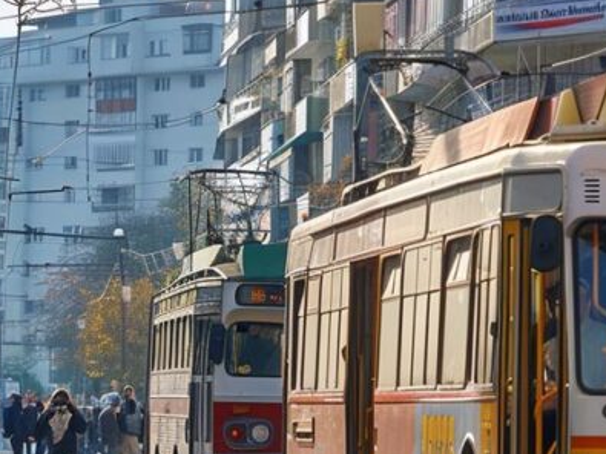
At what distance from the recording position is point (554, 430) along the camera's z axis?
1441 centimetres

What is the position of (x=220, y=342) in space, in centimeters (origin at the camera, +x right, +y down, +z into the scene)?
(-97, 136, 3019)

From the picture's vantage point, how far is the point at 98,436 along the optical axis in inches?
2568

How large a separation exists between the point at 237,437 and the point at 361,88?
16.7m

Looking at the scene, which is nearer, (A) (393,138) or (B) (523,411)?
(B) (523,411)

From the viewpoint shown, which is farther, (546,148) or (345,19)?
(345,19)

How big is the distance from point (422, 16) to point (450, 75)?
2.17 m

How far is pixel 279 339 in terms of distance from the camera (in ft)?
99.6

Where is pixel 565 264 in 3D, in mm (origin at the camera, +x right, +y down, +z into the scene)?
(1460, 211, 14493)

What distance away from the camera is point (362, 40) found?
33549mm

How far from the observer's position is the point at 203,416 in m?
30.9

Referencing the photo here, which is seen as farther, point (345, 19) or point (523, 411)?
point (345, 19)

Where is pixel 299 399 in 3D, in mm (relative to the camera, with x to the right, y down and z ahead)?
(-25, 1446, 21605)

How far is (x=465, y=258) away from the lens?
52.0 ft

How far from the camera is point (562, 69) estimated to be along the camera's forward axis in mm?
55188

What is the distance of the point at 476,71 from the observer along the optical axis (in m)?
59.9

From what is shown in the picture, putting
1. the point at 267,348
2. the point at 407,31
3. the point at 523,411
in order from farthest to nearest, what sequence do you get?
the point at 407,31, the point at 267,348, the point at 523,411

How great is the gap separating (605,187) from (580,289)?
1.91 feet

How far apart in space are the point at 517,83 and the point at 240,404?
27.4 meters

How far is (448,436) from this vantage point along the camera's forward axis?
16.0 m

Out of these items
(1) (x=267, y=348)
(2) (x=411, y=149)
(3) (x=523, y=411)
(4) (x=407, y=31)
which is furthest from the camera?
(4) (x=407, y=31)

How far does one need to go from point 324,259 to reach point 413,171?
8.40 ft

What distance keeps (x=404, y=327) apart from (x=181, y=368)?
14.8m
